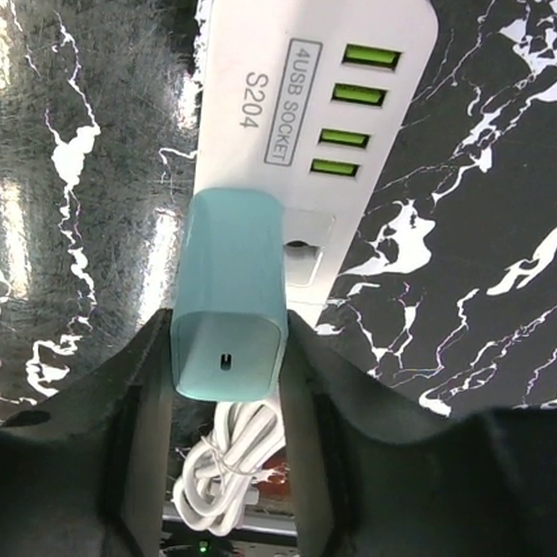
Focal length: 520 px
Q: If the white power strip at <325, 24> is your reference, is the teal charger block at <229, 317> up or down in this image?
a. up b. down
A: b
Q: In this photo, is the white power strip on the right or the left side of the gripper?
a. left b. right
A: b
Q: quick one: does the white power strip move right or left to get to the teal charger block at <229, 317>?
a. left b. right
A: a
